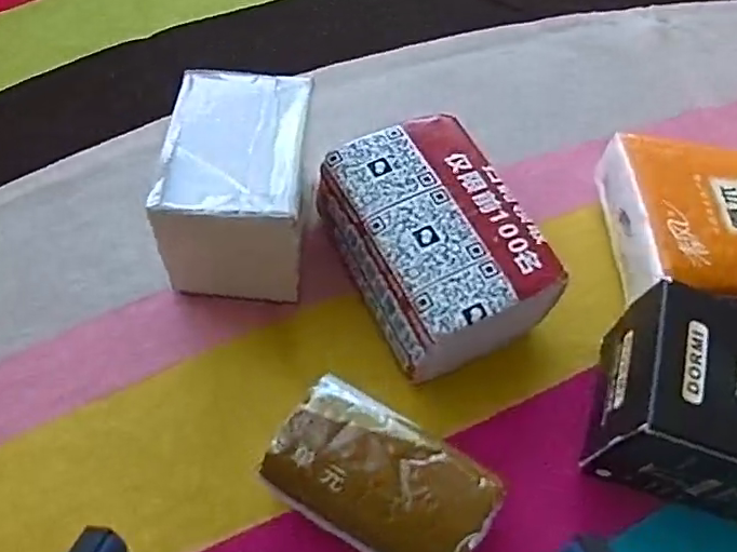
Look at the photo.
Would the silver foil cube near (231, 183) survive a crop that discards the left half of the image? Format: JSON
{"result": "no"}
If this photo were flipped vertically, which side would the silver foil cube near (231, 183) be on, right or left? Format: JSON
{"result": "left"}
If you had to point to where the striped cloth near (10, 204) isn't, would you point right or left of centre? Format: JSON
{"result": "right"}
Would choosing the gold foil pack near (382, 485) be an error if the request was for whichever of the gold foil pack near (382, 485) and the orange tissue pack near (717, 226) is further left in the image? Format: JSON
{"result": "no"}
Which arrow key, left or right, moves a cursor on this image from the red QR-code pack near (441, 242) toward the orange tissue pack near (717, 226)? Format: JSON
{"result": "right"}
